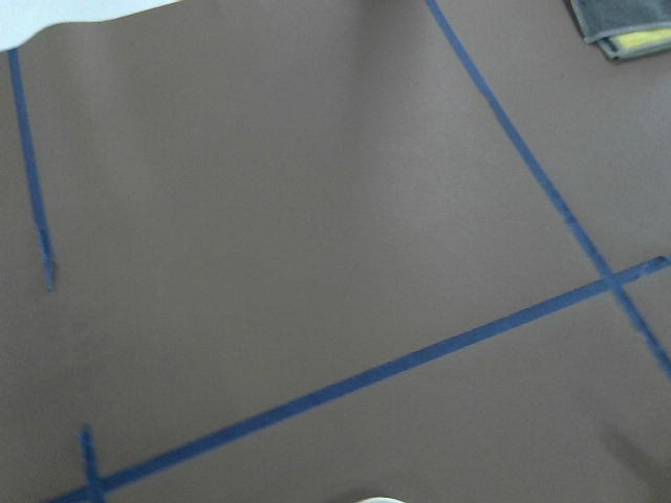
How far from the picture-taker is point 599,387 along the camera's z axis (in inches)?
13.35

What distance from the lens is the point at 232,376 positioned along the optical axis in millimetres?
347

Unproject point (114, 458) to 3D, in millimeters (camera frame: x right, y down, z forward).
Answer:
(-149, 138, 328)

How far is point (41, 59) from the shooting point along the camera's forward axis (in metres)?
0.46

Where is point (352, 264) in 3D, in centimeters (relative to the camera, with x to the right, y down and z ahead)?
(1.3, 0.8, 37.6)

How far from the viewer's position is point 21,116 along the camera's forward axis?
435 mm

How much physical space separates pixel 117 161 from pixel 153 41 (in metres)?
0.13

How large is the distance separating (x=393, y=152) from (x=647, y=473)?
294mm

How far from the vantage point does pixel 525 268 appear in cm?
37.3

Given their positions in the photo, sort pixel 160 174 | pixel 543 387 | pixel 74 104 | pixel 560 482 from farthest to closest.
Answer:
pixel 74 104, pixel 160 174, pixel 543 387, pixel 560 482

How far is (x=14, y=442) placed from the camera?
334 millimetres

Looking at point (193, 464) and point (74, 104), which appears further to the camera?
point (74, 104)

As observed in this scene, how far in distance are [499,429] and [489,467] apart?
0.03m

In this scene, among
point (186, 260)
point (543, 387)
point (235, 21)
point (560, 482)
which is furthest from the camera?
point (235, 21)

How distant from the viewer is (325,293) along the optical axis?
368mm

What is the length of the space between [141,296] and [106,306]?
1.04 inches

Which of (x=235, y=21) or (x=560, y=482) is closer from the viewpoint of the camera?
(x=560, y=482)

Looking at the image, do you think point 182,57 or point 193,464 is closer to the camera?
point 193,464

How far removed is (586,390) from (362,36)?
35.9cm

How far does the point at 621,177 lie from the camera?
0.40m

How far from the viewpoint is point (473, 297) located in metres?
0.36

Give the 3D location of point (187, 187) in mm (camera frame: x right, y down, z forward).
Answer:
(-123, -56, 405)

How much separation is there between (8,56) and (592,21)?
1.812 ft
